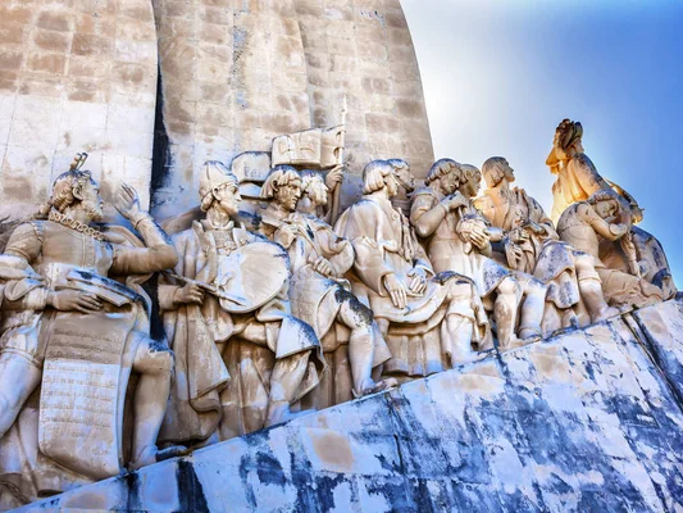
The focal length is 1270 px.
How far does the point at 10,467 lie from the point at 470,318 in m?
4.20

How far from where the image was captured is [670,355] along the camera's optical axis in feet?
34.9

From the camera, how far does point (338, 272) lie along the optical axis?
35.6 feet

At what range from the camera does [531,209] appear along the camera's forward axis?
509 inches

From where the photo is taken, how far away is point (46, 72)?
37.8ft

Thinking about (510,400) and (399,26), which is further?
(399,26)

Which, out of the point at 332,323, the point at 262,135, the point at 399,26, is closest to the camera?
the point at 332,323

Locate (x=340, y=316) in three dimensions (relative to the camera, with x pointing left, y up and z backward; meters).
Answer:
(0.01, -0.48, -10.35)

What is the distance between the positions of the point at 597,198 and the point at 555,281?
1.45m

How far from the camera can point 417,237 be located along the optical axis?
38.8 ft

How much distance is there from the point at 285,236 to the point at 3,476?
3399 mm

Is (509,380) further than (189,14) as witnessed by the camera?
No

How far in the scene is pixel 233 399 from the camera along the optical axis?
9.74 meters

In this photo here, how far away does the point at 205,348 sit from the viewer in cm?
971

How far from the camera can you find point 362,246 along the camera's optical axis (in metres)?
11.1

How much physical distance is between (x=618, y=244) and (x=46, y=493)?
6.75 metres

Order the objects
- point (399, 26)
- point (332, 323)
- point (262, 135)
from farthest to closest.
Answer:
point (399, 26) → point (262, 135) → point (332, 323)

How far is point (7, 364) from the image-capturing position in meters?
8.71

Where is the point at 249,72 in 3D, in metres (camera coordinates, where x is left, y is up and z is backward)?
(0.93, 1.86, -12.89)

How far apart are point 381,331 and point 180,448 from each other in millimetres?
2627

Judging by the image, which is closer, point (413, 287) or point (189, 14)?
point (413, 287)

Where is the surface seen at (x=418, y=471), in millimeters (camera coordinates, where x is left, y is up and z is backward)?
(-533, -1489, -8823)

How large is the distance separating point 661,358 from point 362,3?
607cm
